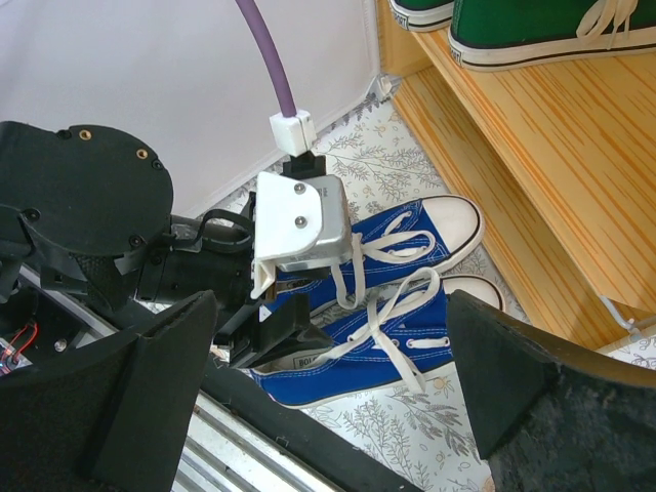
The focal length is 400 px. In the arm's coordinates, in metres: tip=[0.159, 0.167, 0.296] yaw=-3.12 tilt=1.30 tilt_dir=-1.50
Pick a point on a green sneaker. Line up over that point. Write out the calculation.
Green sneaker: at (495, 35)
Going straight down, the gripper lands at: (384, 380)
Error right in the picture ≈ 0.116 m
Error up in the picture ≈ 0.251 m
Picture right, in the arm's axes = (cos(yaw), sin(yaw)) = (cos(-3.12), sin(-3.12)) = (-1.000, -0.022)
Picture up, in the arm's axes = (-sin(yaw), cos(yaw)) = (0.022, -1.000)
Move = error right × picture right + error up × picture up = 0.116 × (-1.000, -0.022) + 0.251 × (0.022, -1.000) = (-0.110, -0.254) m
New position = tip + move = (0.159, 0.167) + (-0.110, -0.254) = (0.049, -0.087) m
Distance to move = √((-0.110)² + (-0.254)²) = 0.277 m
Lined up before the move (within 0.02 m)? 0.277 ≥ 0.02, so no
